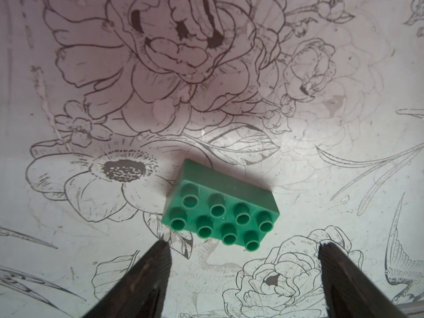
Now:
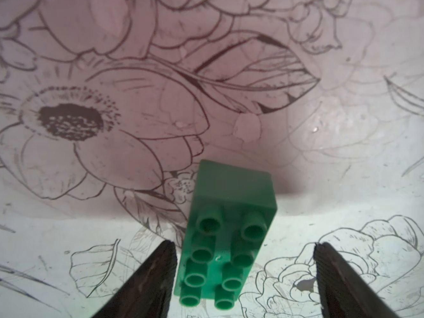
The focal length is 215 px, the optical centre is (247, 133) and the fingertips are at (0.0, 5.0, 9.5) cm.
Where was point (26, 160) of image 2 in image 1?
[85, 195]
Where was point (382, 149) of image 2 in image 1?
[317, 184]
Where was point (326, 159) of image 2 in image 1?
[284, 191]
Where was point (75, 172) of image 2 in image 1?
[118, 202]
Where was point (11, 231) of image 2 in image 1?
[55, 247]
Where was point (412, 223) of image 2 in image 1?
[339, 230]
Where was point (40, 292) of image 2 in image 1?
[61, 300]
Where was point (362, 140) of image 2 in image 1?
[305, 179]
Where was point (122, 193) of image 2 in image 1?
[148, 216]
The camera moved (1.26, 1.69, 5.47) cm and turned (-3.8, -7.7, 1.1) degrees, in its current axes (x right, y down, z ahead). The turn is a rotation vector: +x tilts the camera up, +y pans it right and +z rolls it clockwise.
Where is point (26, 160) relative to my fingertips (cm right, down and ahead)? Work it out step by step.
In image 1: (85, 195)
Lens distortion: small
With the camera's turn undone = (85, 195) rotated by (3.8, 7.7, -1.1) degrees = (129, 178)
Disparity in x = 129 - 26 = 103 px
Pixels from centre = 129 - 247 = -118 px
Depth = (focal length × move right - pixels from centre × move ahead) / disparity = (215 × 1.26 - (-118) × 5.47) / 103 = (270.9 - (-645.46)) / 103 = 916.36 / 103 = 8.9 cm
Right of the camera = (x - centre x) × depth / focal length = (26 - 247) × 8.9 / 215 = -9.1 cm
Down from the camera = (y - centre y) × depth / focal length = (160 - 133) × 8.9 / 215 = 1.1 cm
From the fingertips = (right, down, depth) - fingertips = (-9.1, 1.1, 8.9) - (0.0, 5.0, 9.5) = (-9.1, -3.9, -0.6) cm
If I closed now, would that point be between the fingertips? no
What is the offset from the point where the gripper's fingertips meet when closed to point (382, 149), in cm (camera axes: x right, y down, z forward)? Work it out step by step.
In image 1: (317, 184)
Lens distortion: small
With the camera's turn undone = (317, 184) rotated by (3.8, 7.7, -1.1) degrees = (350, 170)
Disparity in x = 350 - 382 = -32 px
Pixels from centre = 350 - 247 = 103 px
Depth = (focal length × move right - pixels from centre × move ahead) / disparity = (215 × 1.26 - 103 × 5.47) / (-32) = (270.9 - 563.41) / (-32) = -292.51 / (-32) = 9.1 cm
Right of the camera = (x - centre x) × depth / focal length = (382 - 247) × 9.1 / 215 = 5.7 cm
Down from the camera = (y - centre y) × depth / focal length = (149 - 133) × 9.1 / 215 = 0.7 cm
From the fingertips = (right, down, depth) - fingertips = (5.7, 0.7, 9.1) - (0.0, 5.0, 9.5) = (5.7, -4.3, -0.4) cm
If I closed now, would that point be between the fingertips? no
